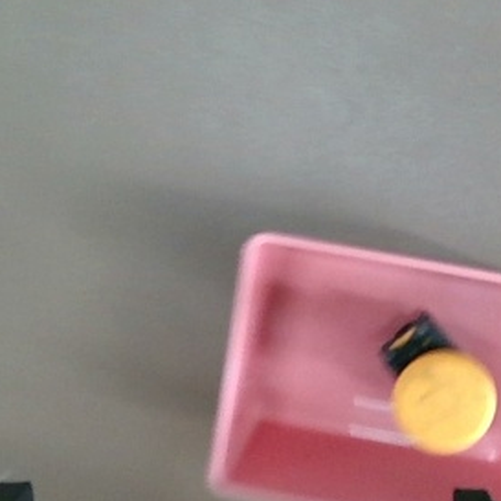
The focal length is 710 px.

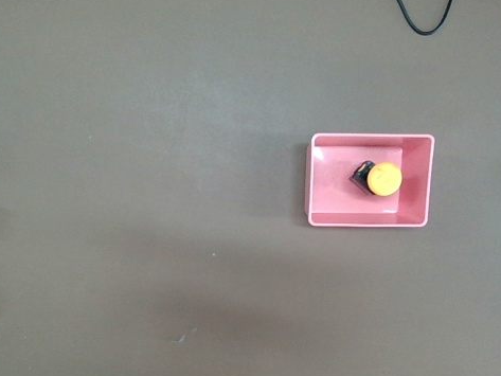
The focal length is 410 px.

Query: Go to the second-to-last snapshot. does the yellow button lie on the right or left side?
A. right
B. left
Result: A. right
